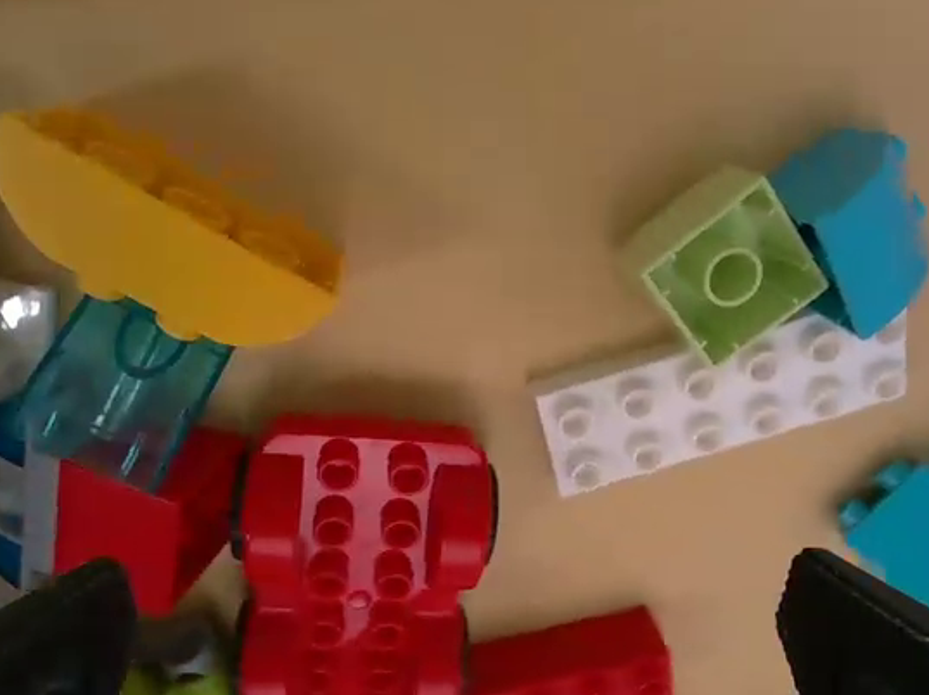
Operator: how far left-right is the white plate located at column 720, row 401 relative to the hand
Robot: right: 0.068 m
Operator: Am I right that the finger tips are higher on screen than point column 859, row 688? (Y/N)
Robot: Y
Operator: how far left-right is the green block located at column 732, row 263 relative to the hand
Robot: right: 0.061 m
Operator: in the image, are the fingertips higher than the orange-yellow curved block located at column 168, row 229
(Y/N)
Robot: N
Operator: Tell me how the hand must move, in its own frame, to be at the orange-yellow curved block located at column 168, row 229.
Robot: left: 0.054 m, up: 0.038 m and forward: 0.051 m
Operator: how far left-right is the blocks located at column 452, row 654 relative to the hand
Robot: left: 0.002 m
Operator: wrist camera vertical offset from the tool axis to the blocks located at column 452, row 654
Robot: down: 0.080 m
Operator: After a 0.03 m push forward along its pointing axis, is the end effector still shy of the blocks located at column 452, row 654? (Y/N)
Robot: Y
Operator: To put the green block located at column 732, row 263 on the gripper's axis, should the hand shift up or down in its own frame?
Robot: up
